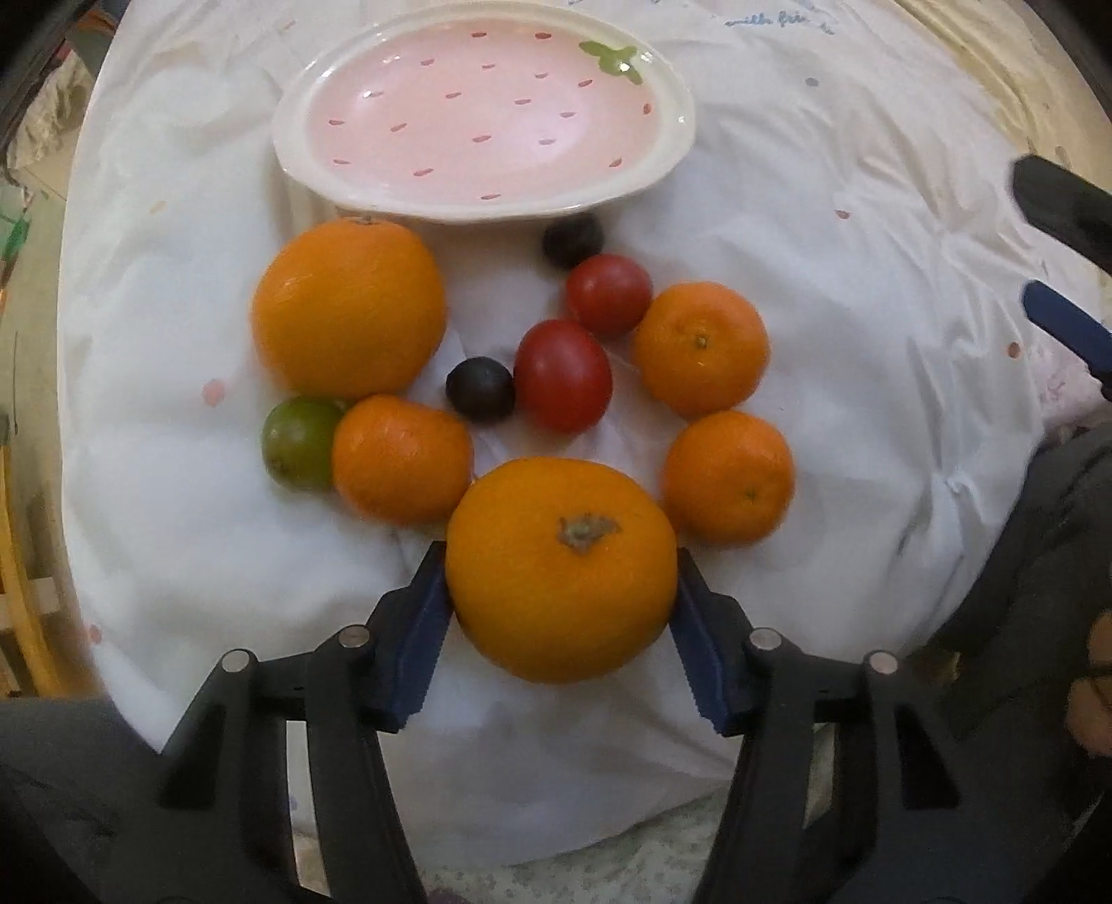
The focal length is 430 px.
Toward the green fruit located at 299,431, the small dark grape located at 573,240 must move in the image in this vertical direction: down.
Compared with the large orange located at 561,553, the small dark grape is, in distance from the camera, farther.
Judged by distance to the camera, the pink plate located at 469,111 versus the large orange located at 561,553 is farther.
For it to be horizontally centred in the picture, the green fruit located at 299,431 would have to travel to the right.
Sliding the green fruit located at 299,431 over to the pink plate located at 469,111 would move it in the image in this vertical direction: up.
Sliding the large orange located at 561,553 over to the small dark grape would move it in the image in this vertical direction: up.
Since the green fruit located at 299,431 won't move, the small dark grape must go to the left in the image to meet it.
